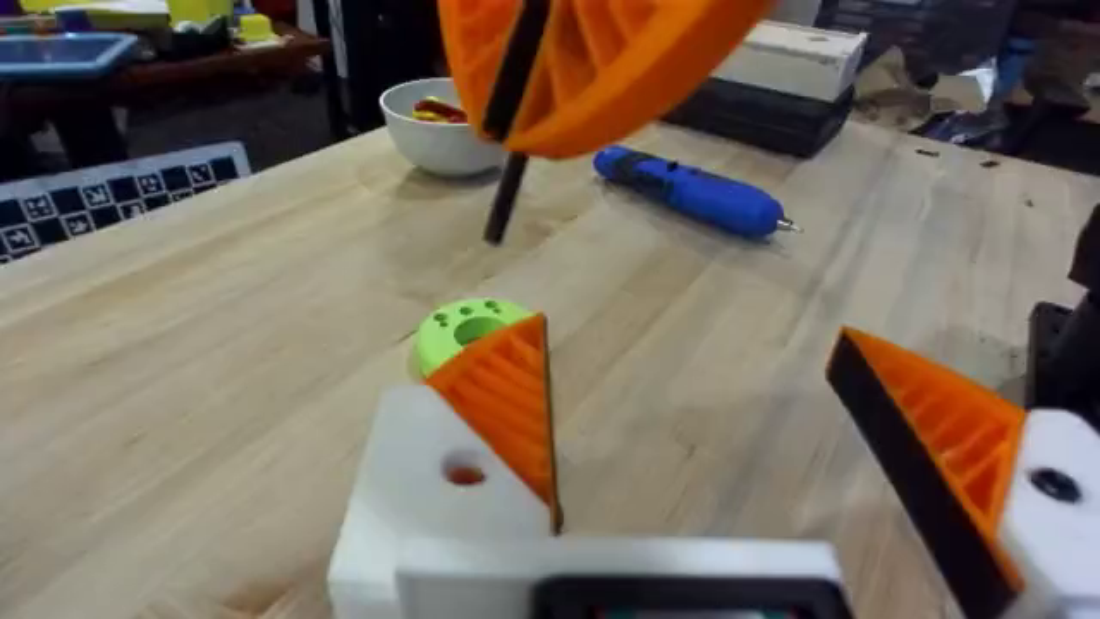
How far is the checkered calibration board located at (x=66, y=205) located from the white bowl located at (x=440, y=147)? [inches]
My estimate is 44.2 in.

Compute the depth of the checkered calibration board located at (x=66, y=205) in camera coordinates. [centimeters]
That's 129.6 cm.

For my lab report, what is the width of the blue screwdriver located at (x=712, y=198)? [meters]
Best guess: 0.042 m.

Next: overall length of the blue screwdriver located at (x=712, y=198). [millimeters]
My estimate is 219 mm.

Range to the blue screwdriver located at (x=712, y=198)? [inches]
The blue screwdriver located at (x=712, y=198) sits about 23.1 in away.

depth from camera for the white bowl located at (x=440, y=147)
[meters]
About 0.614 m.

